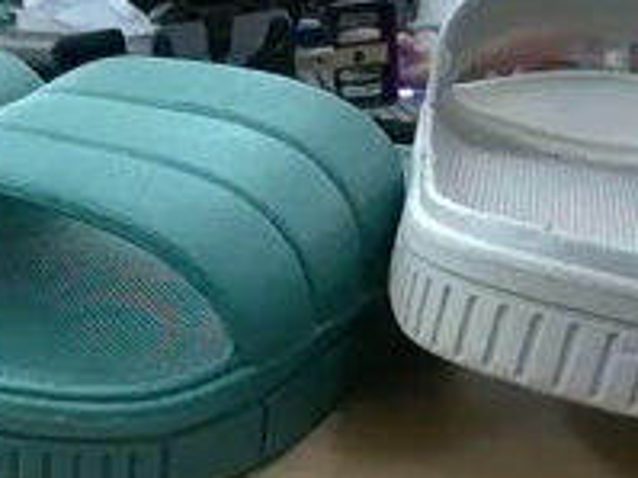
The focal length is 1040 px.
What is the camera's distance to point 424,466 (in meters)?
0.232

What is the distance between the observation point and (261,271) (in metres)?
0.218

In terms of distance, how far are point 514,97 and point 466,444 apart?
184 mm

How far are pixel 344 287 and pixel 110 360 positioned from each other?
60 mm

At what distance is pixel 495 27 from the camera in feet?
1.114

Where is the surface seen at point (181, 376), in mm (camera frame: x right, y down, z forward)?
(-27, 27, 200)

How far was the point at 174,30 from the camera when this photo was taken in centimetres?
56.5

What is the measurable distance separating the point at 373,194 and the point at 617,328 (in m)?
0.090

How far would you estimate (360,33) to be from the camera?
588 mm

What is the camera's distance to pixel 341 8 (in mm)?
581

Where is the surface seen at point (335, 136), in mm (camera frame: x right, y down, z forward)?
(3, -25, 268)

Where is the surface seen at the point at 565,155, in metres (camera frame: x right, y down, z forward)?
(0.076, -0.025, 0.359)

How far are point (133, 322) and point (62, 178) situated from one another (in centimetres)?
3.4

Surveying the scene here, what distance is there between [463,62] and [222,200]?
0.147 m

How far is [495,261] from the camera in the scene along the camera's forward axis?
0.623 ft

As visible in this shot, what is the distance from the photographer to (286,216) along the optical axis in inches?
9.14

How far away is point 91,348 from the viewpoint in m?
0.209

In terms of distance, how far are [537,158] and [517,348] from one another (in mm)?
168
